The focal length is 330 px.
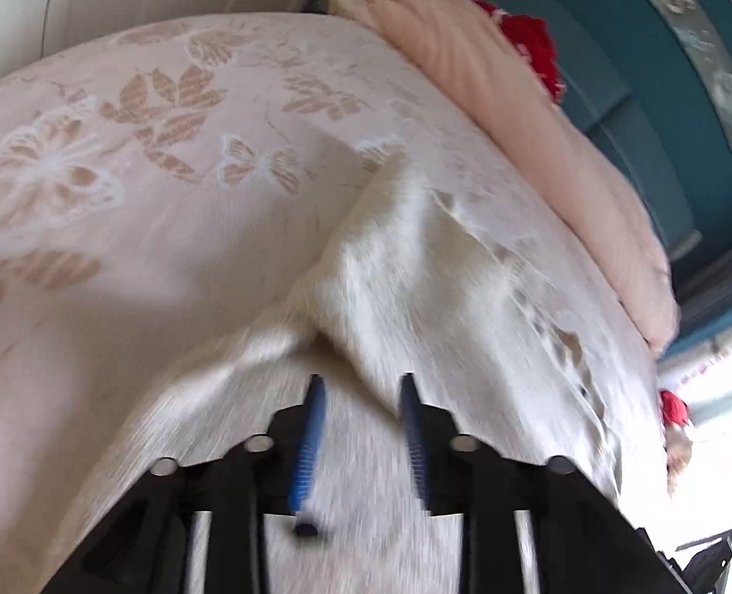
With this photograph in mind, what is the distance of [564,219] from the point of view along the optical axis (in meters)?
0.718

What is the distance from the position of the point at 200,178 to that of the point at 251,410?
0.447ft

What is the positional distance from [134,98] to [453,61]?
0.636 m

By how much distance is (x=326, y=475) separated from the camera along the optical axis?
0.146 metres

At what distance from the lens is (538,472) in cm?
6.5

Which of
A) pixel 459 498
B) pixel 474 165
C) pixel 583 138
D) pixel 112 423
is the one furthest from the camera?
pixel 583 138

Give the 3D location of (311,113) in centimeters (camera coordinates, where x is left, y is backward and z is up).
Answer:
(4.9, -26.5, 16.9)

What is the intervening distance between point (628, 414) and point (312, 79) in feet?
2.834

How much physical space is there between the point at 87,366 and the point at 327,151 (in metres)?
0.232

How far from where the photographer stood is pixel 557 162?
2.045 ft

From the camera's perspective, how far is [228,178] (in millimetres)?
182

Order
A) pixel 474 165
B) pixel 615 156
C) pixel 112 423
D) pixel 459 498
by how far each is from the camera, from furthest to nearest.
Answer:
pixel 615 156 > pixel 474 165 > pixel 112 423 > pixel 459 498

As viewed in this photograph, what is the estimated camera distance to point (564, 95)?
1.091 metres

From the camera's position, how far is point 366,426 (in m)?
0.172

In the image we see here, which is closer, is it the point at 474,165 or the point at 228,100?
the point at 228,100

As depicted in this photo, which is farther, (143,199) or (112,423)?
(143,199)

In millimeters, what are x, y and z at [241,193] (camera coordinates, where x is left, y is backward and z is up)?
(77, -184, 64)

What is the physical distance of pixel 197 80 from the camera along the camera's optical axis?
19.7 centimetres

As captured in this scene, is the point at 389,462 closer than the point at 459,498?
No

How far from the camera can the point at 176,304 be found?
13.6 cm

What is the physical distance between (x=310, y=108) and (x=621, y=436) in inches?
29.24

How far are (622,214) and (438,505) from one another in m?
1.133

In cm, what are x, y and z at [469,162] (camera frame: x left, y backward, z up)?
(-15.6, -44.7, 20.4)
